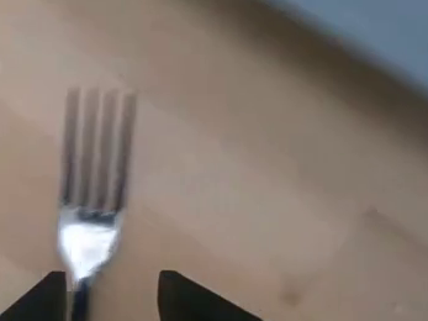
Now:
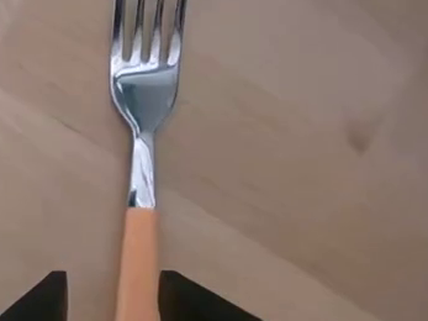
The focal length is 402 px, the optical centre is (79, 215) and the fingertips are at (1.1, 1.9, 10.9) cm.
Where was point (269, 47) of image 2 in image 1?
[211, 206]
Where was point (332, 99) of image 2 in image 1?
[268, 254]
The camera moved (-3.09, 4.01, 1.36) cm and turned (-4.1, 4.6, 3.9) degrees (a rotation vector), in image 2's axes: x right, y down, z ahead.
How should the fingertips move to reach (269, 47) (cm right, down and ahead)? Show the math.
Match in image 1: (211, 206)
Lens distortion: small
Corrected for the turn = (211, 206) rotated by (4.1, -4.6, -3.9) degrees = (175, 170)
Disparity in y = 170 - 47 = 123 px
Pixels from centre = 170 - 215 = -45 px
Depth = (focal length · move down - pixels from centre · move ahead) / disparity = (402 · 4.01 - (-45) · 1.36) / 123 = (1612.02 - (-61.2)) / 123 = 1673.22 / 123 = 13.6 cm
Right of the camera = (x - centre x) · depth / focal length = (269 - 79) · 13.6 / 402 = 6.4 cm
Down from the camera = (y - centre y) · depth / focal length = (47 - 215) · 13.6 / 402 = -5.7 cm
Offset = (right, down, depth) - fingertips = (6.4, -5.7, 13.6) - (1.1, 1.9, 10.9) = (5.3, -7.6, 2.7) cm
If I closed now, would that point be between the fingertips? no
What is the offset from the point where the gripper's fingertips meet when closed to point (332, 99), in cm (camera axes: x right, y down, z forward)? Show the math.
Match in image 1: (268, 254)
Lens distortion: small
Corrected for the turn = (268, 254) rotated by (4.1, -4.6, -3.9) degrees = (231, 213)
Disparity in y = 213 - 99 = 114 px
Pixels from centre = 213 - 215 = -2 px
Depth = (focal length · move down - pixels from centre · move ahead) / disparity = (402 · 4.01 - (-2) · 1.36) / 114 = (1612.02 - (-2.72)) / 114 = 1614.74 / 114 = 14.2 cm
Right of the camera = (x - centre x) · depth / focal length = (332 - 79) · 14.2 / 402 = 8.9 cm
Down from the camera = (y - centre y) · depth / focal length = (99 - 215) · 14.2 / 402 = -4.1 cm
Offset = (right, down, depth) - fingertips = (8.9, -4.1, 14.2) - (1.1, 1.9, 10.9) = (7.8, -6.0, 3.3) cm
If I closed now, would that point be between the fingertips? no
